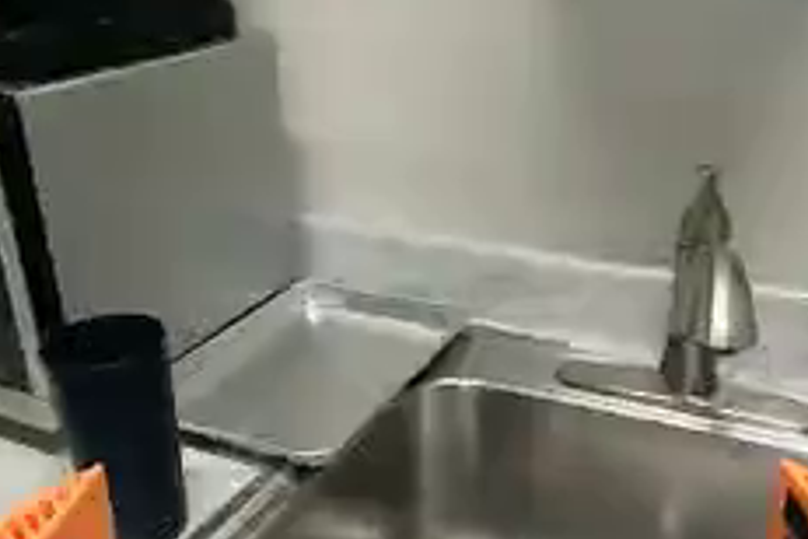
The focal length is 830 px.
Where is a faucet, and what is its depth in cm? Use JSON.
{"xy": [708, 306], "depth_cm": 55.3}
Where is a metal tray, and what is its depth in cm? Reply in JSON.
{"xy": [288, 383], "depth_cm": 80.2}
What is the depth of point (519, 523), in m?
0.827
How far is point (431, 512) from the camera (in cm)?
83.8
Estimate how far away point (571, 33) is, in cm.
79.3
